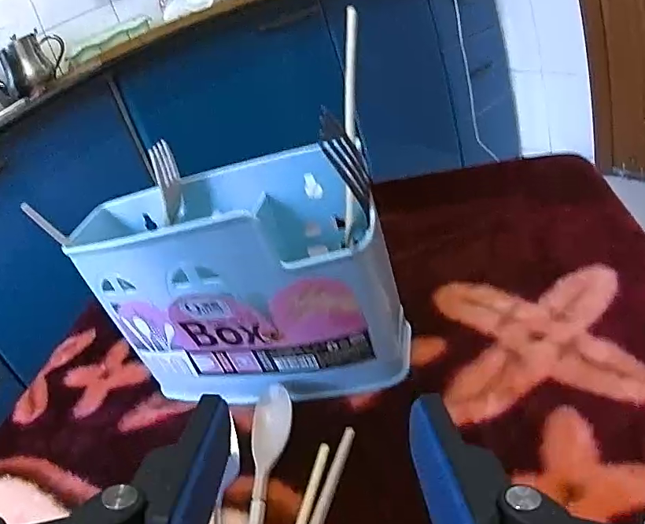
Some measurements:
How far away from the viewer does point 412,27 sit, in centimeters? approximately 109.4 cm
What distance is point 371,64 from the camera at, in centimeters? approximately 102.9 cm
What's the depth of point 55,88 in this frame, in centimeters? approximately 58.9 cm
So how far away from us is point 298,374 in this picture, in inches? approximately 11.6 in
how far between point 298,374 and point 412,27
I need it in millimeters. approximately 1062 mm
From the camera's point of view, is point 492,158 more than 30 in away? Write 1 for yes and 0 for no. 1
